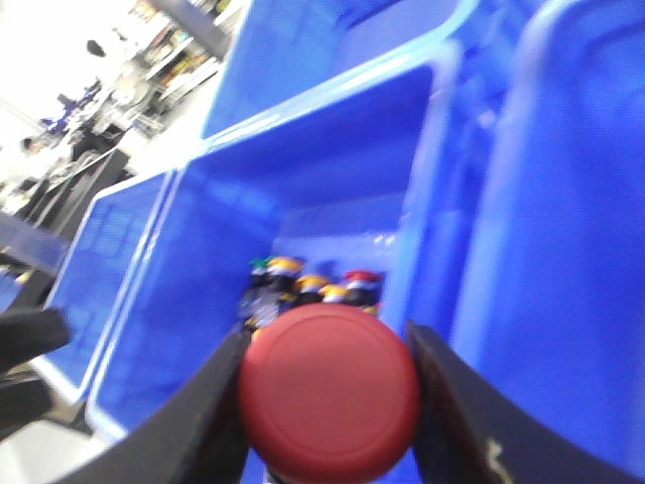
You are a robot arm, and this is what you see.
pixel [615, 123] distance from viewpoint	12 inches
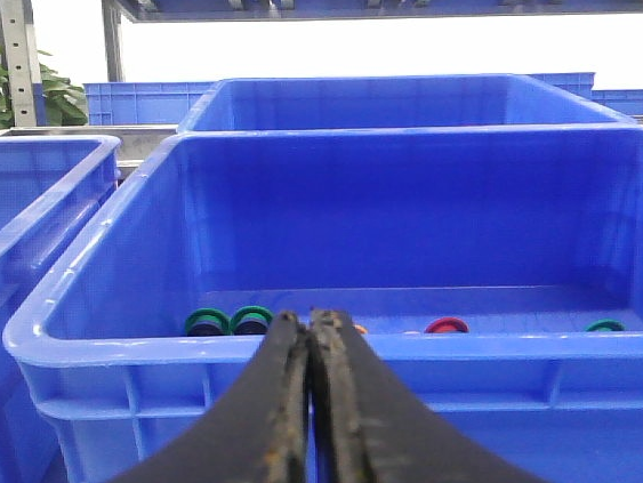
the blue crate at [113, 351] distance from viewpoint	8 inches
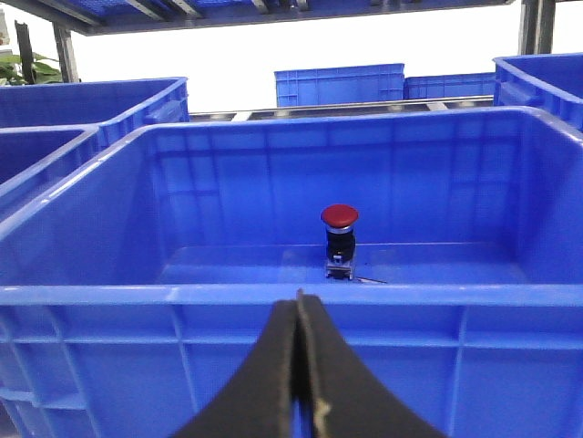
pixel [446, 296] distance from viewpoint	8 inches
